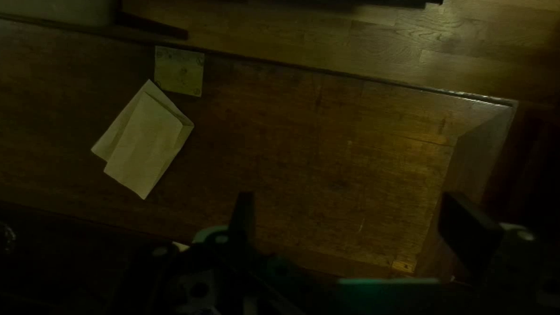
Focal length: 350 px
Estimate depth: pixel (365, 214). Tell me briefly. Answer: I'd estimate 562 millimeters.
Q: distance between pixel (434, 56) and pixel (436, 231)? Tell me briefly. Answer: ~851 millimeters
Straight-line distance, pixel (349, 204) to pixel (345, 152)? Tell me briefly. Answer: That's roughly 88 millimeters.
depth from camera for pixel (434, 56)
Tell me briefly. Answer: Estimated at 1201 millimeters.
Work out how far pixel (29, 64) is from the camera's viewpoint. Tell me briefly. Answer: Maybe 581 millimeters.
